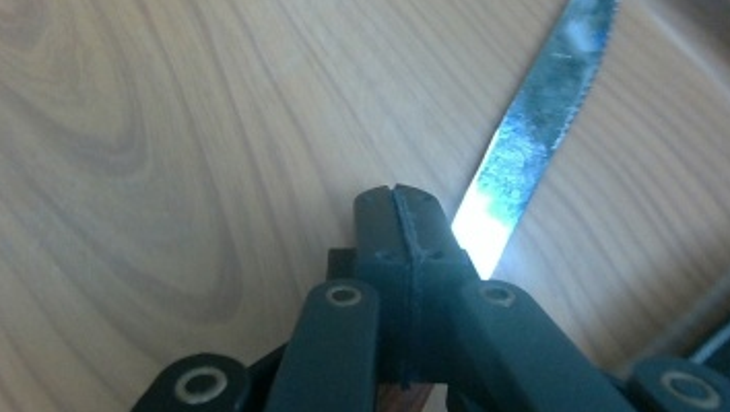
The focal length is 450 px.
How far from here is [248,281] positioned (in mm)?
112

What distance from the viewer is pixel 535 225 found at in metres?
0.11

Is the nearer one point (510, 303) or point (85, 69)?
point (510, 303)

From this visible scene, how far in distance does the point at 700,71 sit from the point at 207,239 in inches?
5.32

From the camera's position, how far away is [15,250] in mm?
112

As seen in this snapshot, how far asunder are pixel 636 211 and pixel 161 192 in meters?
0.12

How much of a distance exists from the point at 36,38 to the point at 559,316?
157 millimetres

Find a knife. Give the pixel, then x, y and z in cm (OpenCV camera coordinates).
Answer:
[533, 114], at (4.3, -2.4, 11.7)

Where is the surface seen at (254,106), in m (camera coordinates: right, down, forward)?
(-0.029, -0.026, 0.116)

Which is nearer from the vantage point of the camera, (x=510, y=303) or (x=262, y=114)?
(x=510, y=303)

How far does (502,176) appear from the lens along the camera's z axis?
0.378 feet

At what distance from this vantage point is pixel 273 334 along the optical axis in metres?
0.11

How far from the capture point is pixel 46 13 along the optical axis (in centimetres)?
11.9

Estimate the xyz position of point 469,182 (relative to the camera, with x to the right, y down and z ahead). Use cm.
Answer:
(2.6, -0.6, 11.5)

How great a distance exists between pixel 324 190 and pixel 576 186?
64 millimetres

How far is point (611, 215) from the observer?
0.377 ft

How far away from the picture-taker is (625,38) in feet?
0.39

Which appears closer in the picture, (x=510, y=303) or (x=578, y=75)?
(x=510, y=303)
